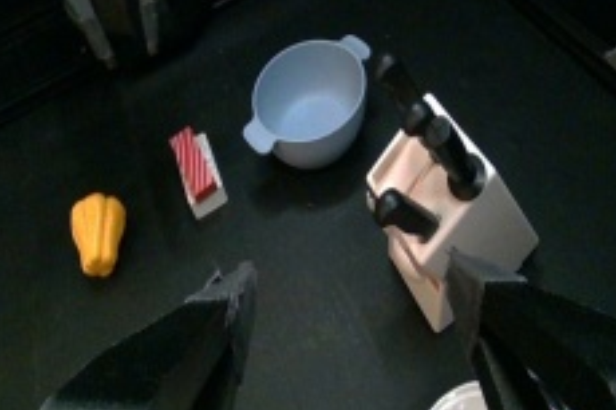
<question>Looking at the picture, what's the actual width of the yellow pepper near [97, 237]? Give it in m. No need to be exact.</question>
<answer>0.05 meters</answer>
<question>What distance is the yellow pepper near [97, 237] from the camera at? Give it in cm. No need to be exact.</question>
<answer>40 centimeters</answer>
